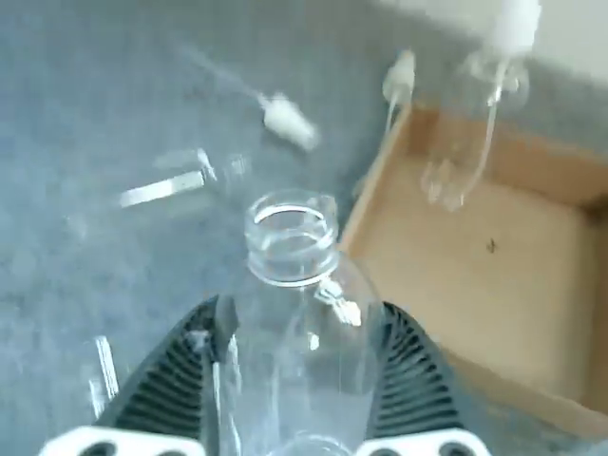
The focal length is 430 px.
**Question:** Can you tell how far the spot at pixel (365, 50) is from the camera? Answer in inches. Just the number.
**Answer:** 14.7

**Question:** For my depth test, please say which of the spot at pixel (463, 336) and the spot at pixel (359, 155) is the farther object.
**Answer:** spot at pixel (359, 155)

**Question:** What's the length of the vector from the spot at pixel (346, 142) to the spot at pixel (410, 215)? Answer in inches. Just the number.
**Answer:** 3.0

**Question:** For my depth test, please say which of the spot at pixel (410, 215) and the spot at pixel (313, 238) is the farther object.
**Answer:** spot at pixel (410, 215)

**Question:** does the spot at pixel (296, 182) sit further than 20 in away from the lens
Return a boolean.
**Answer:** false

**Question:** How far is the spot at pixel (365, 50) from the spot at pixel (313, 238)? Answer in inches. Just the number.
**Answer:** 12.0

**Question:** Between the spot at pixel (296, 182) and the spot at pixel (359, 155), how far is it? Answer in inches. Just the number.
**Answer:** 2.0

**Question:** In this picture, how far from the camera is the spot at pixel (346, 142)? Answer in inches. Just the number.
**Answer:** 12.5

